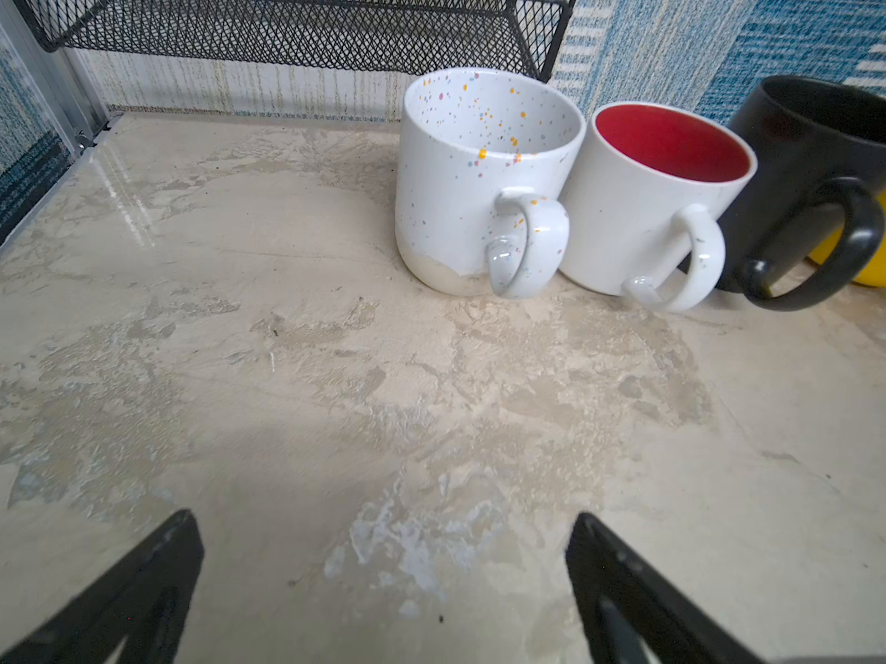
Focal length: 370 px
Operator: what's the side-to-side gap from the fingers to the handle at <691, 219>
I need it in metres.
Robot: right by 0.150
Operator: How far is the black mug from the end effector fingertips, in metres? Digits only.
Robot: 0.272
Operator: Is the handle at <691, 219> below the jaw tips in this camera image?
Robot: no
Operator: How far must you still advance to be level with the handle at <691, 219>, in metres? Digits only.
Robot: 0.119
